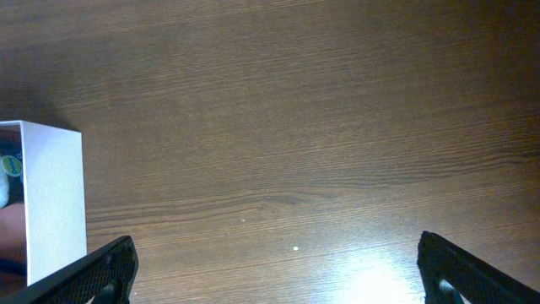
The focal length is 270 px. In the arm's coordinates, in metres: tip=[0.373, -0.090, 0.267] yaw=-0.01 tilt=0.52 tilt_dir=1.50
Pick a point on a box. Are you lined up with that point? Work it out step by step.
Box: pixel (51, 143)
Going straight down, the gripper lands at: (261, 195)
Offset right in the picture ≈ -0.243 m
Offset up in the picture ≈ 0.062 m
Picture right, in the arm's axes = (cos(yaw), sin(yaw)) = (cos(-0.01), sin(-0.01)) = (1.000, -0.010)
Picture up, in the arm's axes = (-sin(yaw), cos(yaw)) = (0.010, 1.000)
Move = offset right * picture right + offset up * picture up = -0.243 * (1.000, -0.010) + 0.062 * (0.010, 1.000) = (-0.242, 0.064) m
New position = tip + move = (0.373, -0.090) + (-0.242, 0.064) = (0.131, -0.026) m
Distance to move = sqrt((-0.242)^2 + 0.064^2) = 0.250 m
Lined up (within 0.02 m)? 0.250 >= 0.02, so no
